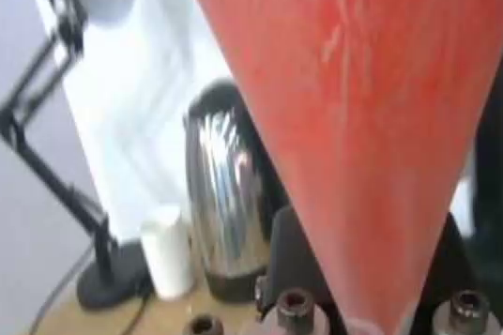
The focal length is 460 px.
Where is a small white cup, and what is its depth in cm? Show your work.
Location: (163, 231)
Opposite edges: (146, 258), (189, 245)
Size in pixels = √((189 − 146)² + (258 − 245)²) = 45 px
Real size ≈ 6.1 cm
Distance = focal length × real size ÷ size in pixels = 460 × 6.1 ÷ 45 = 62.4 cm
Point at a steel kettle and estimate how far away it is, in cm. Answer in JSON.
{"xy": [236, 191], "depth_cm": 56.9}
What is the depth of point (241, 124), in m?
0.564
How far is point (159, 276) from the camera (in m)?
0.652
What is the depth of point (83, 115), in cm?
99.7
